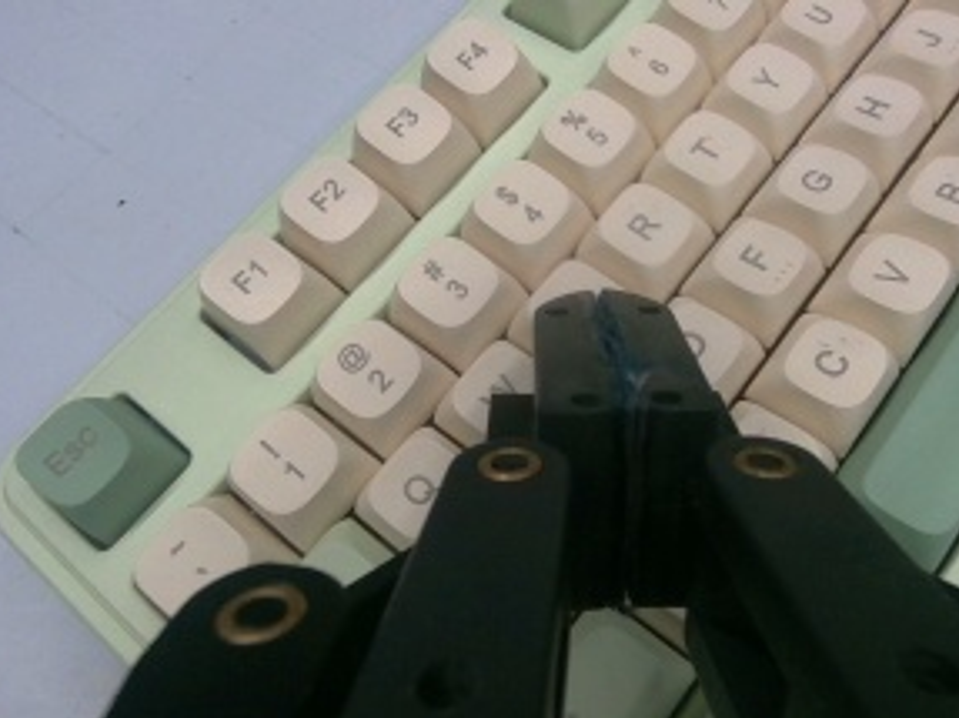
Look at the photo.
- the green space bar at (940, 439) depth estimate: 10.4 centimeters.
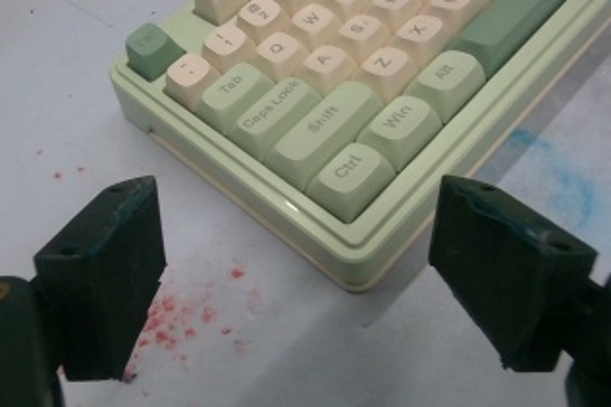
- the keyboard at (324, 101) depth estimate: 13.9 centimeters.
